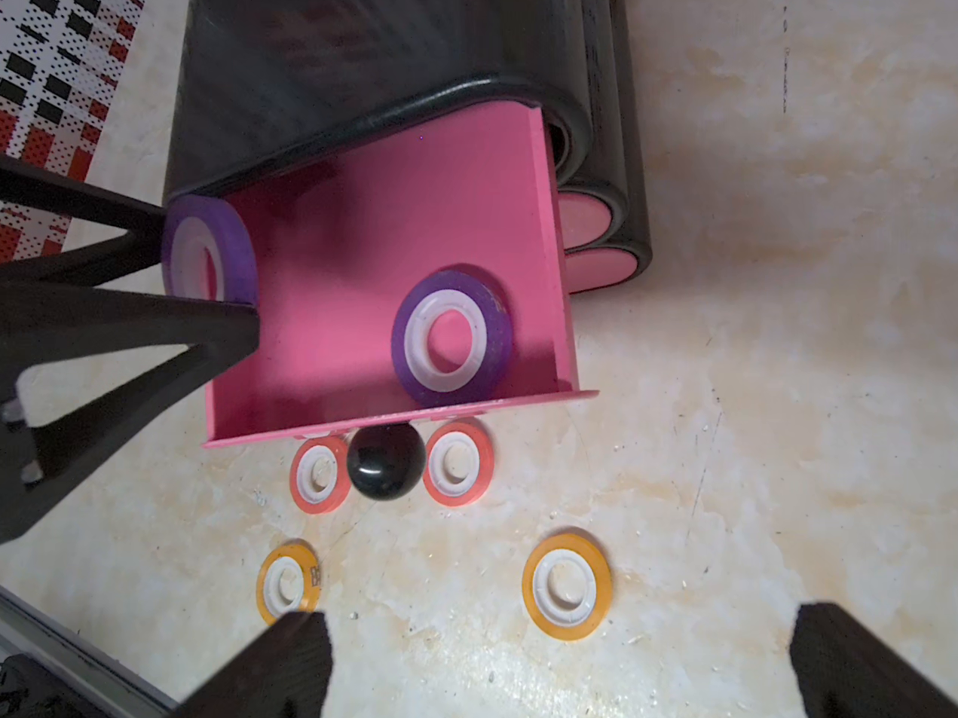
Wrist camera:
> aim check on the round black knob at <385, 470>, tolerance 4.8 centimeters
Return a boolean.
False
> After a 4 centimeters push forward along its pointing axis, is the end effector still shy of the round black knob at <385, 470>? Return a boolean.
True
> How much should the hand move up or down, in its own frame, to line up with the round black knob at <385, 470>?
3.8 centimeters down
